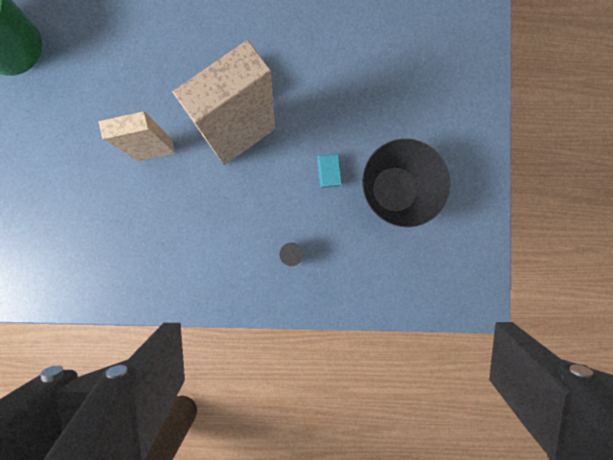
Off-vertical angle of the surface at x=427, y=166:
25 deg
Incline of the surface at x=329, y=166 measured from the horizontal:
0 deg
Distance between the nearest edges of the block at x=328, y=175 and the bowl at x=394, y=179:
0.027 meters
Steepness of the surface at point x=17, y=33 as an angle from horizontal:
85 deg
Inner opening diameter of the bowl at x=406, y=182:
0.087 meters
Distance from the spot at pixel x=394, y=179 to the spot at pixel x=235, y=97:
0.211 meters
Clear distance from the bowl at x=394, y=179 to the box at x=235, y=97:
0.103 meters
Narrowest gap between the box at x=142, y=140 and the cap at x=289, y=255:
0.154 meters
